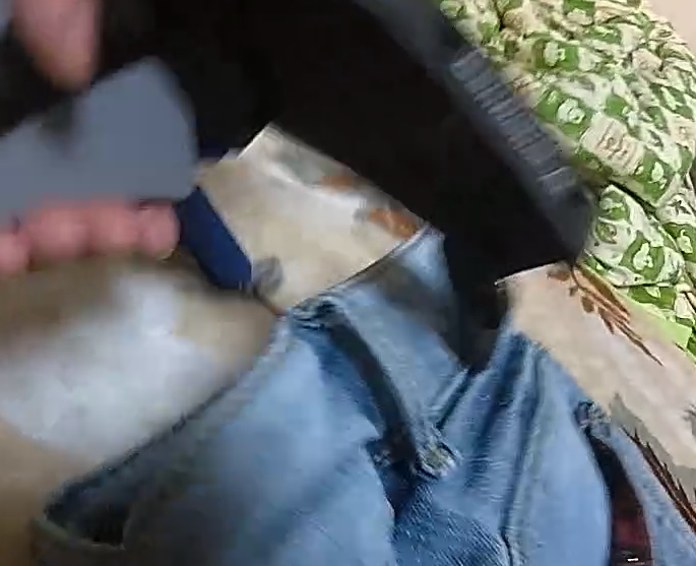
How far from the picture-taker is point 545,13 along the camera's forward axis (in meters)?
0.600

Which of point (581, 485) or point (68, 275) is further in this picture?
point (68, 275)

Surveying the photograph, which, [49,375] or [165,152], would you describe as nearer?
[165,152]

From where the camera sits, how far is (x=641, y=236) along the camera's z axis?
479 mm

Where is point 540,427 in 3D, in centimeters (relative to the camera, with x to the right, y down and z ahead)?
(5.4, 3.6, 16.5)

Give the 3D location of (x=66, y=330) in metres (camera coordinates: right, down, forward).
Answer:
(-0.088, 0.013, 0.184)

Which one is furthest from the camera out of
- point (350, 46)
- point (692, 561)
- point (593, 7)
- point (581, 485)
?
point (593, 7)

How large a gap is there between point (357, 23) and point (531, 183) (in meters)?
0.047

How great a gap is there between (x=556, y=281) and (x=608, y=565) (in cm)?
29.8

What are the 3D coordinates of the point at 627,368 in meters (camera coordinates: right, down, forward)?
(0.188, 0.044, 0.387)

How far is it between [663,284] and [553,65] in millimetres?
206

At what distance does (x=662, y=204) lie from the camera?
50.9cm

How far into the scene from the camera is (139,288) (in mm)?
213

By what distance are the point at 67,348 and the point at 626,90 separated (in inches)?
20.54

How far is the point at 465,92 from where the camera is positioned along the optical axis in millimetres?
119

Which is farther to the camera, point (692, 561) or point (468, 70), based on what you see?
point (692, 561)

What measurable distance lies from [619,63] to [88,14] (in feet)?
2.002

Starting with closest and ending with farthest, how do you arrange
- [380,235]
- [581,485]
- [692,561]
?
[581,485] → [692,561] → [380,235]

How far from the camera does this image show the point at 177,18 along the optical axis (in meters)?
0.103

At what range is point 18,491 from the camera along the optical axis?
13.8 cm

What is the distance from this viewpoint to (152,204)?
125mm

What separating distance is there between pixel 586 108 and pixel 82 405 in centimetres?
46.0

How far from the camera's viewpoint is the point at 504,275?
0.495 feet
